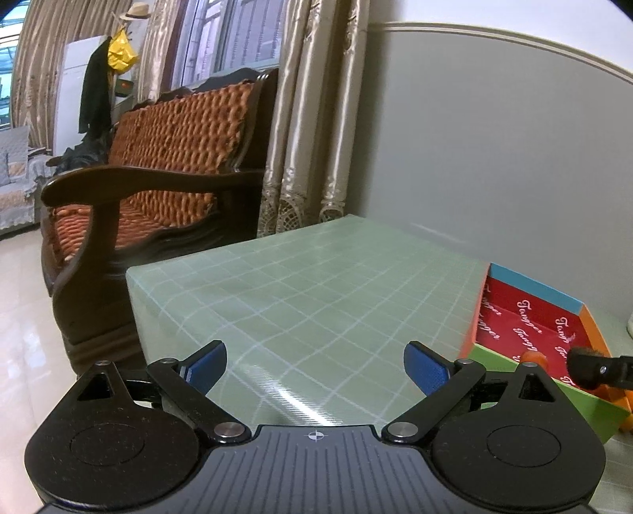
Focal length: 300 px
Operator: Of the two, the spot at pixel (110, 399) and the spot at pixel (209, 308), which is closest to the camera?
Robot: The spot at pixel (110, 399).
Operator: Of the two, the spot at pixel (423, 259) and the spot at pixel (550, 373), which is closest to the camera?
Robot: The spot at pixel (550, 373).
Operator: Of the two, the spot at pixel (495, 154) and the spot at pixel (325, 178), which is closest to the camera?
Robot: The spot at pixel (495, 154).
Operator: What is the distance between the camera and the spot at pixel (493, 336)?
Robot: About 29.0cm.
